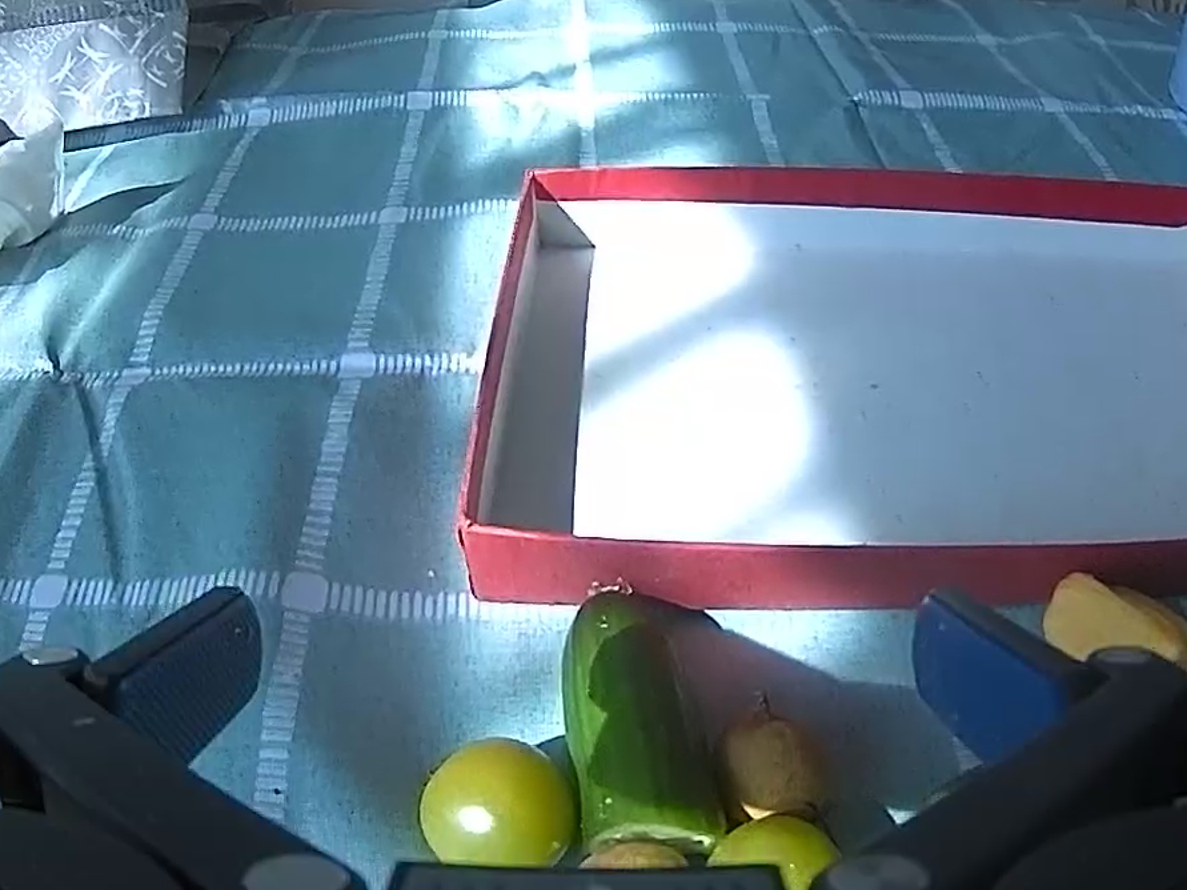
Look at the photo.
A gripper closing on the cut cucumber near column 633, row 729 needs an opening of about 0.03 meters.
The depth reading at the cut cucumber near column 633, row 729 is 0.21 meters.
